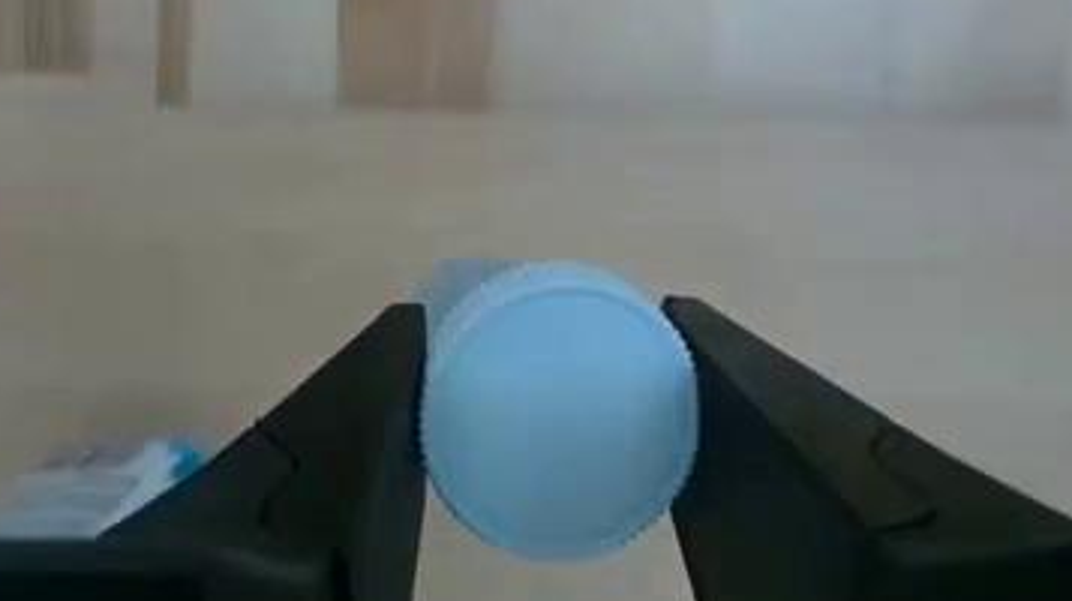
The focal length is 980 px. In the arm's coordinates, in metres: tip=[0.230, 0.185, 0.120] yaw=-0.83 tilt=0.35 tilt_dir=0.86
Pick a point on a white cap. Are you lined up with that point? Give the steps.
White cap: at (557, 407)
Where the gripper would land: (539, 349)
Error right in the image ~ 0.001 m
Error up in the image ~ -0.001 m
Image right, in the arm's axes = (cos(yaw), sin(yaw)) = (cos(-0.83), sin(-0.83)) = (0.675, -0.738)
Image up, in the arm's axes = (-sin(yaw), cos(yaw)) = (0.738, 0.675)
Move = error right * image right + error up * image up = 0.001 * (0.675, -0.738) + (-0.001) * (0.738, 0.675) = (0.000, -0.001) m
Target = tip + move = (0.230, 0.185) + (0.000, -0.001) = (0.230, 0.184) m
Length of the move = sqrt(0.000**2 + (-0.001)**2) = 0.001 m
Lined up (within 0.02 m)? 0.001 < 0.02, so yes
